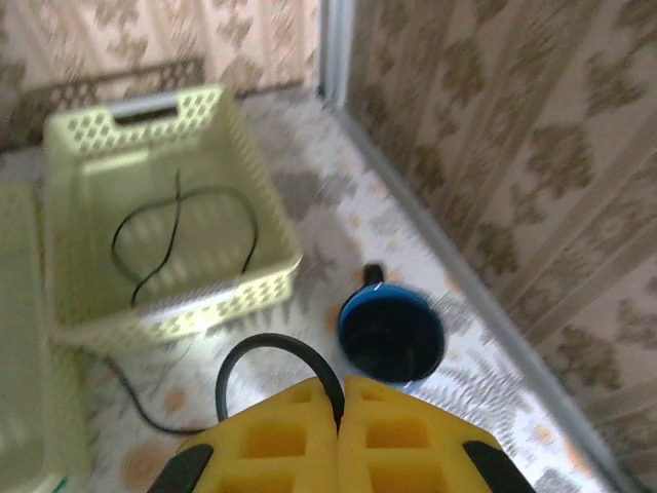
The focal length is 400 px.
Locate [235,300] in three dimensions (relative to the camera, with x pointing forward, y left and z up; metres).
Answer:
(0.376, 0.090, -0.051)

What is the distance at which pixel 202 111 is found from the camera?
0.513m

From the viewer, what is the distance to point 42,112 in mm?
521

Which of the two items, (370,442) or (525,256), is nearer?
(370,442)

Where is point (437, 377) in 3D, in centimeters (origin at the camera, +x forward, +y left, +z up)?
(38.7, -10.3, -12.7)

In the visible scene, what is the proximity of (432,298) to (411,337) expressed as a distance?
0.260ft

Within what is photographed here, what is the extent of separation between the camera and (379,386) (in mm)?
85

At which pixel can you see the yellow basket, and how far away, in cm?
[176,309], 32.5 cm

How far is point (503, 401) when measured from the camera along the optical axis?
37.7 cm

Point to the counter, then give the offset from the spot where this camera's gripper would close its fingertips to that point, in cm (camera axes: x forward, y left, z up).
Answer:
(339, 236), offset (38.3, -0.8, 4.7)

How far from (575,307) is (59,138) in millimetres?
577

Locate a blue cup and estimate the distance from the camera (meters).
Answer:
(390,333), 0.388 meters

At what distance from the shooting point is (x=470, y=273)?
48.9 centimetres

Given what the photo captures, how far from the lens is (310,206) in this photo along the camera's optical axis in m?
0.501

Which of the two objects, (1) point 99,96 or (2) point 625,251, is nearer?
(2) point 625,251

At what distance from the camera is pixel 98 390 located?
1.190 feet

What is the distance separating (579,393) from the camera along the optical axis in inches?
16.00

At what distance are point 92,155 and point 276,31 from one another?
12.13 inches

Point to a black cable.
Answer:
[258, 344]

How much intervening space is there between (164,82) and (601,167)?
54.2cm

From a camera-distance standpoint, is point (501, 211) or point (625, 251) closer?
point (625, 251)
